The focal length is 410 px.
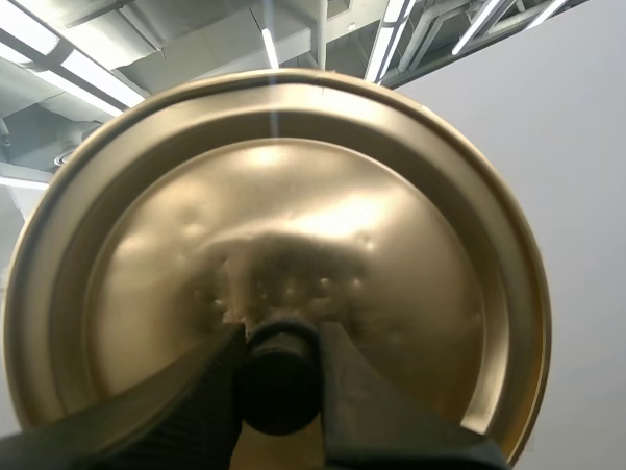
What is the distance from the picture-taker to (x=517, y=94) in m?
0.566

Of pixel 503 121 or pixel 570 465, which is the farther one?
pixel 503 121

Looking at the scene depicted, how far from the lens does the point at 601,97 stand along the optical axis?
0.536m

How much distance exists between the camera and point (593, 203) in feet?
1.711

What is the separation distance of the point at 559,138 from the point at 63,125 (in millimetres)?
3776

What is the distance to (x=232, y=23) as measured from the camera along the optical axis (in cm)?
316.3

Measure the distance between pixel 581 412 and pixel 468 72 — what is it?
1.569 ft

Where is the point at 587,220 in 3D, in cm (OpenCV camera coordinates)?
(36.1, -1.9, 52.0)

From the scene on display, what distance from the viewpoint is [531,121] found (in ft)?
1.825

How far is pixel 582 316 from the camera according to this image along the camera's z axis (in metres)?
0.506

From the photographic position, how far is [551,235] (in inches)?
20.75

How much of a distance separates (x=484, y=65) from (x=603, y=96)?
0.162m

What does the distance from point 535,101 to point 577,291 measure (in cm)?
26.6

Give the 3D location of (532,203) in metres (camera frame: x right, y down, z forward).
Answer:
(0.296, -0.042, 0.537)

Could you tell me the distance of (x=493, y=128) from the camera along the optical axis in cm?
56.6

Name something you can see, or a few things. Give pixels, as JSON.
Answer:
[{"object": "lid", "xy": [278, 199]}]

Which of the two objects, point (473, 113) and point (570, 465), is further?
point (473, 113)
